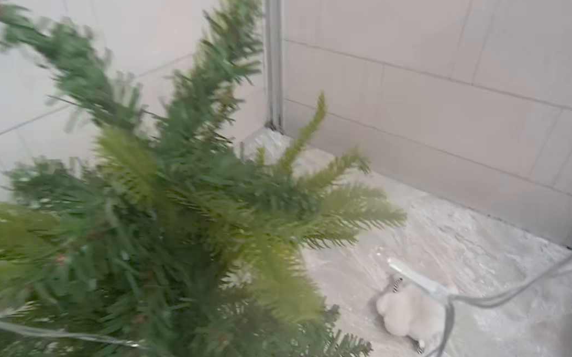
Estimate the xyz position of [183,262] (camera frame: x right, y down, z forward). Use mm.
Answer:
(-55, 43, 192)

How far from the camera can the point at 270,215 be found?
0.528 ft

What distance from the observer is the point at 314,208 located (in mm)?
165

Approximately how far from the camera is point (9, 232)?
18.3 centimetres

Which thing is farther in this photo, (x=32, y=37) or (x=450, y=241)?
(x=450, y=241)

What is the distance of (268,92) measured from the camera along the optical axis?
0.882 metres

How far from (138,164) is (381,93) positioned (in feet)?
2.175

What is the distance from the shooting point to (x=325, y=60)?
813 mm

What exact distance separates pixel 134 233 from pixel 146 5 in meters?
0.516

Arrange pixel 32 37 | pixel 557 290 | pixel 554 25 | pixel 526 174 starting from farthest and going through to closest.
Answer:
pixel 526 174 → pixel 554 25 → pixel 557 290 → pixel 32 37

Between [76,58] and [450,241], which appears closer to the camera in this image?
[76,58]

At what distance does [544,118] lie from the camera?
60.6 centimetres

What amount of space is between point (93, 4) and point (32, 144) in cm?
20.3

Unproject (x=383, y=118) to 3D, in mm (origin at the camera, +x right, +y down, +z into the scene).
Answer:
(197, -108, 782)

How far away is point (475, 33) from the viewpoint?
623 millimetres

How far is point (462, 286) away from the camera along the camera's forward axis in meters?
0.524

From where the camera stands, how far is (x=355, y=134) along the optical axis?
33.04 inches

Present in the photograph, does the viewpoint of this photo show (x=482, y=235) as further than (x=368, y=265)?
Yes

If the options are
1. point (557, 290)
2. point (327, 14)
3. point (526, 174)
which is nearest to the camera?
point (557, 290)

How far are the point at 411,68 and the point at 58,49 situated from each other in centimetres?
65.2

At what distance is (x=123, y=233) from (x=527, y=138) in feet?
2.189

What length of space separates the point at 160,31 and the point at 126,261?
534mm

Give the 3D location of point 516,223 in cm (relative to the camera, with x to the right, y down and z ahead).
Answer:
(43.6, 8.5, 69.6)
